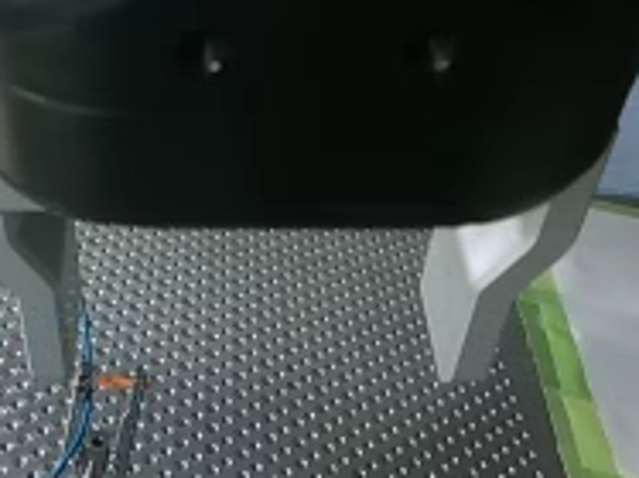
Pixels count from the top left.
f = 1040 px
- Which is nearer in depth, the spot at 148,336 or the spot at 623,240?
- The spot at 148,336
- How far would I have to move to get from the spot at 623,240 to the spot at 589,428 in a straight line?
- 33.3cm
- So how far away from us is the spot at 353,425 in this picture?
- 72.7cm
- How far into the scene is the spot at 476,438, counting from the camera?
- 75.3cm
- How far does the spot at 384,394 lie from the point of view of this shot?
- 76.7cm
